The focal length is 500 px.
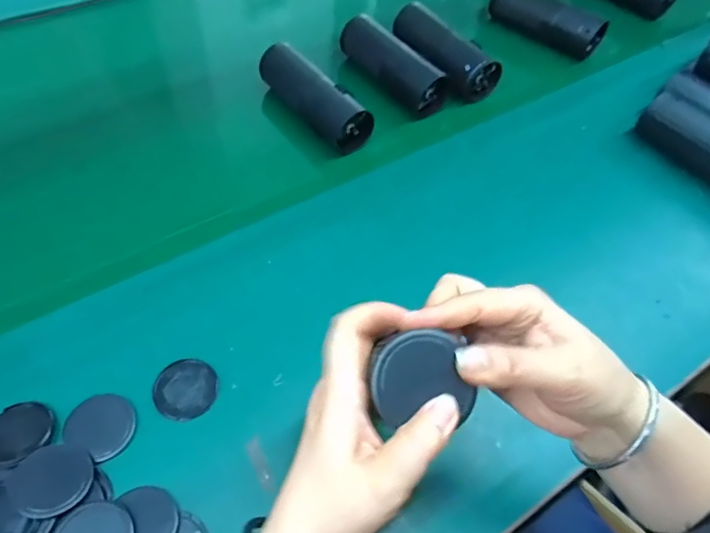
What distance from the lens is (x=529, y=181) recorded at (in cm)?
62.7

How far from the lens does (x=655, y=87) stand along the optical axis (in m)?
0.645

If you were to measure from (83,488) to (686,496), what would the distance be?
1.238ft

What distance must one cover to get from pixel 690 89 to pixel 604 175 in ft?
0.452

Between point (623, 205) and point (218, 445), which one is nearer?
point (218, 445)

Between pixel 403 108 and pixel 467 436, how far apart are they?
419mm

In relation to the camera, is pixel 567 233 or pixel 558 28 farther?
pixel 558 28

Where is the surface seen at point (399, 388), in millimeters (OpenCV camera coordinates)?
(24, 66, 271)

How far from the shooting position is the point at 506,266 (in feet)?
1.978

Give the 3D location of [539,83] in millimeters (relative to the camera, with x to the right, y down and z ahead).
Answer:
(290, -288, 818)

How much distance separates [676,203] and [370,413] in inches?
20.07

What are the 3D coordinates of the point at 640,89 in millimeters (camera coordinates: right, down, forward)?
(349, -217, 643)

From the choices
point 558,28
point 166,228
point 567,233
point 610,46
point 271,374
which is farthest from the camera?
point 166,228

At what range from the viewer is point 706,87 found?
2.012ft

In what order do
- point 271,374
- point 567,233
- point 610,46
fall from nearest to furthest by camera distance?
point 271,374, point 567,233, point 610,46

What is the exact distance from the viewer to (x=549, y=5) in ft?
2.389

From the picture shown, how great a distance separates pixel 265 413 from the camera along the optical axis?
1.284 ft

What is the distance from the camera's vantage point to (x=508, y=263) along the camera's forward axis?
1.978 ft

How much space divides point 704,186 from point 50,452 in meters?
0.703

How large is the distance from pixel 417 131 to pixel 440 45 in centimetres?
11.6

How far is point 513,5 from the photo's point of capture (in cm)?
76.2

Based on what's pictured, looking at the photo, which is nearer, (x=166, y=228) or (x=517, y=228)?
(x=517, y=228)

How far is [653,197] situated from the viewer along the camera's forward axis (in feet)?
1.952
